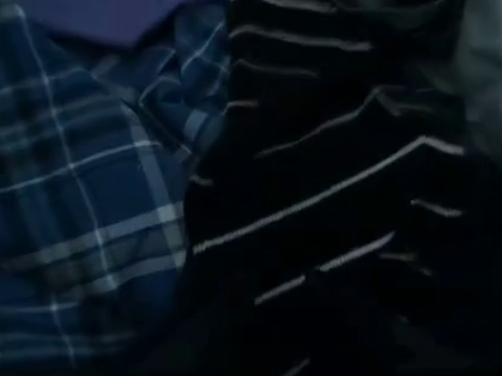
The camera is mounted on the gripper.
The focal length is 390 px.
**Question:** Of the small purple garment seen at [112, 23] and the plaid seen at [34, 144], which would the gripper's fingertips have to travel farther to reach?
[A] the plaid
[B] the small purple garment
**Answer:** B

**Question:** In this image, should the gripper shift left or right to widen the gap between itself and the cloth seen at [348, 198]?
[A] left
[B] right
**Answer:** A

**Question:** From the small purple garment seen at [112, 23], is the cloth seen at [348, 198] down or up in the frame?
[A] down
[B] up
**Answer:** A

